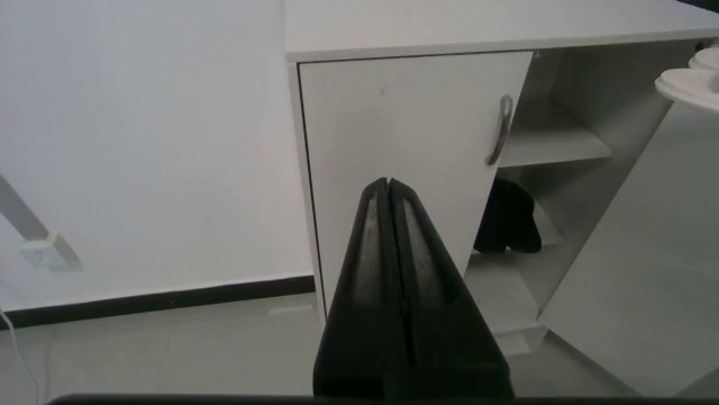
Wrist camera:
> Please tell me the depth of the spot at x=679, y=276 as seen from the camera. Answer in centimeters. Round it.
~60cm
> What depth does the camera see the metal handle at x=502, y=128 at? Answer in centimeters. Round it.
~45cm
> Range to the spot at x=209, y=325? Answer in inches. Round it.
~40in
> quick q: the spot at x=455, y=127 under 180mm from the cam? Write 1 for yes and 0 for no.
0
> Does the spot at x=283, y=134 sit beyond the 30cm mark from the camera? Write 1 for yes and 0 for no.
1
